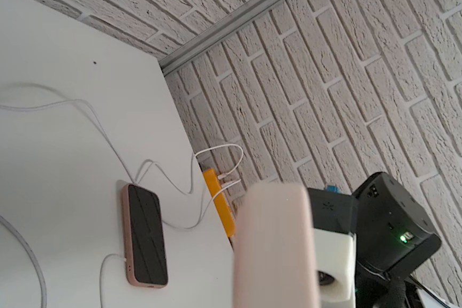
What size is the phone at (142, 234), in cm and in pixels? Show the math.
Physical size ≈ 14.4 cm
Edge pixels: (137, 186), (148, 287)
Size in pixels = √((148 - 137)² + (287 - 186)²) = 102 px
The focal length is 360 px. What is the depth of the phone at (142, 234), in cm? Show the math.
Distance = focal length · physical size / size in pixels = 360 · 14.4 / 102 = 50.8 cm
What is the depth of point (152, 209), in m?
0.576
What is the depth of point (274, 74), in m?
0.832
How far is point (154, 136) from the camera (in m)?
0.695
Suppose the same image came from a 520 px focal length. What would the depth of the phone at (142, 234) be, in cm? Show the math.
Distance = focal length · physical size / size in pixels = 520 · 14.4 / 102 = 73.4 cm
